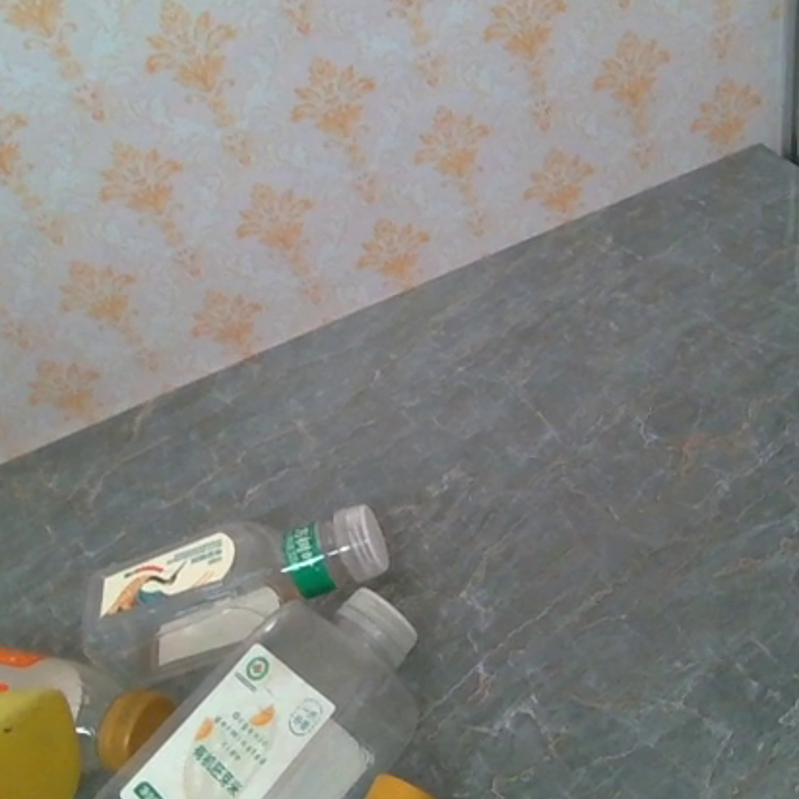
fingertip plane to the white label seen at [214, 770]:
163 millimeters
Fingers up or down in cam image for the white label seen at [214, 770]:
down
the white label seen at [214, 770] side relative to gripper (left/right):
left
